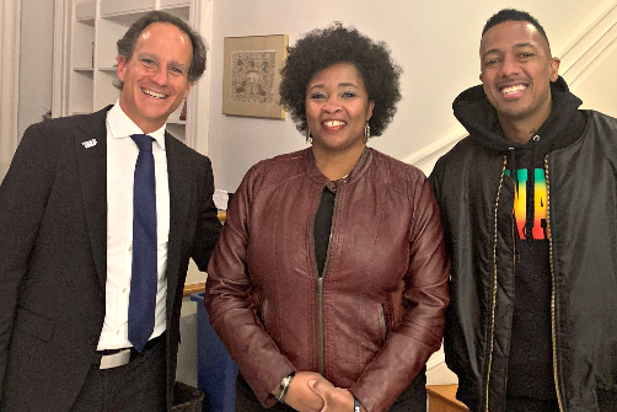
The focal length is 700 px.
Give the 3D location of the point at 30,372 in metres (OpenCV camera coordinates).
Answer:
(-0.69, 0.41, 1.78)

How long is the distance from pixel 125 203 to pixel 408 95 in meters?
2.09

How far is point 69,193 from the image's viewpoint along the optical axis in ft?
5.83

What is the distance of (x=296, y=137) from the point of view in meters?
3.95

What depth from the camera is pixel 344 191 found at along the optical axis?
1.68m

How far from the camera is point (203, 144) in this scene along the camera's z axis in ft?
15.2

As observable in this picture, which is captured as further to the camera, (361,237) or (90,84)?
(90,84)

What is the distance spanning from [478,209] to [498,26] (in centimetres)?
45

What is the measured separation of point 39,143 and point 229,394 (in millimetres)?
1676

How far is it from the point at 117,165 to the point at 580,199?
116 centimetres

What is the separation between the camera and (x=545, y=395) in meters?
1.61

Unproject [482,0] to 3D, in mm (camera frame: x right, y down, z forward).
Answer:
(922, -1088, 3697)

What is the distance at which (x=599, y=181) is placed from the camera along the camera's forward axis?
5.22ft

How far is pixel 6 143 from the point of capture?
6.19 m

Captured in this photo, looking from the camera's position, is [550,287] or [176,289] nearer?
[550,287]

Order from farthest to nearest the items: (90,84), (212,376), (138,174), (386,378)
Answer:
(90,84)
(212,376)
(138,174)
(386,378)

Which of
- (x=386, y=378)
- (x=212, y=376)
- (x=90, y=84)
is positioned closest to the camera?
(x=386, y=378)

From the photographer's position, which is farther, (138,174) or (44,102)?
(44,102)

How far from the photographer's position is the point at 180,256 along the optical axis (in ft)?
6.28

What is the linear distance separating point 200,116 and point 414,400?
10.6 ft

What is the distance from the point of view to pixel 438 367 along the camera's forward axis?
3487 millimetres

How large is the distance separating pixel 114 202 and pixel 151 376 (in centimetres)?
48

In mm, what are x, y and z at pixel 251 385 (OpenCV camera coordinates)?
(-131, 412, 1619)
